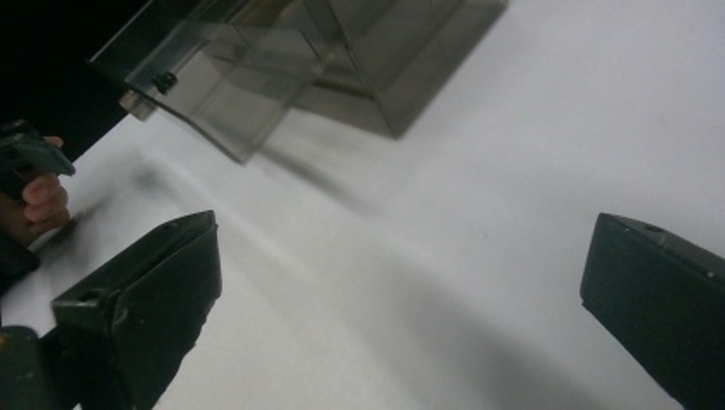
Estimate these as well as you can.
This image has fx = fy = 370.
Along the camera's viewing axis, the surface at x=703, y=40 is 0.183 m out.
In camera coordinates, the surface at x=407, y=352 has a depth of 0.158 m.
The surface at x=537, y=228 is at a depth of 0.165 m.
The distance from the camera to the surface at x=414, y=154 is 0.221 m.
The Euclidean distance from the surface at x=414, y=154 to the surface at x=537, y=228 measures 0.083 m.
